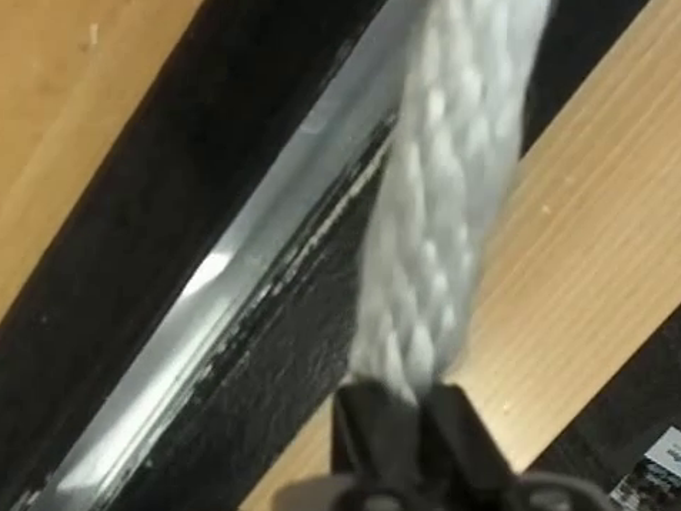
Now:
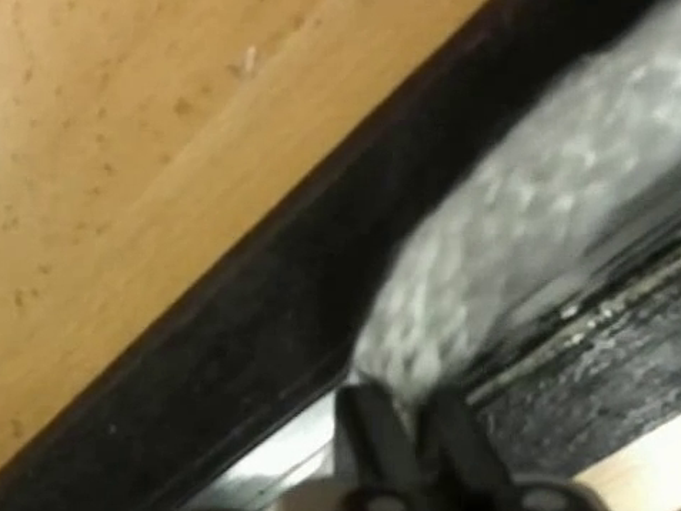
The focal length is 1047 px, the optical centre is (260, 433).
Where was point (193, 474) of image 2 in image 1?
[119, 350]
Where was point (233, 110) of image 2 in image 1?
[88, 82]
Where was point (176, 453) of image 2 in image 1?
[102, 332]
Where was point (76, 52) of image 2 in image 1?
out of view
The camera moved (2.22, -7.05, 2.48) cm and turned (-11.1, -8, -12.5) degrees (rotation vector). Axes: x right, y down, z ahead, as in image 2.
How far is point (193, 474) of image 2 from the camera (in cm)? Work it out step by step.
In image 1: (119, 350)
Lens distortion: small
With the camera's turn undone = (119, 350) rotated by (11.1, 8, 12.5) degrees = (307, 129)
Shift in y = 129 - 474 = -345 px
Pixels from centre = 129 - 433 = -304 px
Depth = (focal length · move down - pixels from centre · move ahead) / shift = (1047 · (-7.05) - (-304) · 2.48) / (-345) = (-7381.35 - (-753.92)) / (-345) = -6627.43 / (-345) = 19.2 cm
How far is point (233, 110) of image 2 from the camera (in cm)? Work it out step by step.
In image 1: (88, 82)
Lens distortion: small
With the camera's turn undone = (88, 82) rotated by (11.1, 8, 12.5) degrees = (336, -173)
Shift in y = -173 - 110 = -283 px
Pixels from centre = -173 - 433 = -606 px
Depth = (focal length · move down - pixels from centre · move ahead) / shift = (1047 · (-7.05) - (-606) · 2.48) / (-283) = (-7381.35 - (-1502.88)) / (-283) = -5878.47 / (-283) = 20.8 cm
